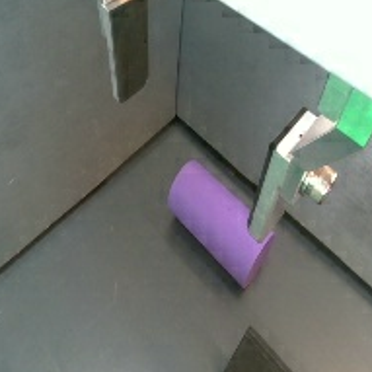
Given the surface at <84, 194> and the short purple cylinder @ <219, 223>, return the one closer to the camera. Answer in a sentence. Comparing the surface at <84, 194> with the short purple cylinder @ <219, 223>, the nearer to the camera is the short purple cylinder @ <219, 223>.
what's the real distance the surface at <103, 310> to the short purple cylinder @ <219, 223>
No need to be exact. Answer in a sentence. The actual distance between the surface at <103, 310> and the short purple cylinder @ <219, 223> is close to 13cm.
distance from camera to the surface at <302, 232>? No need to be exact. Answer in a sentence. The distance from the camera to the surface at <302, 232> is 34cm.
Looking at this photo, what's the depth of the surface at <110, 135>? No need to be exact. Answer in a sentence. From the viewpoint of this photo, the surface at <110, 135> is 36cm away.
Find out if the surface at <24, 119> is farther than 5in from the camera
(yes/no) Yes
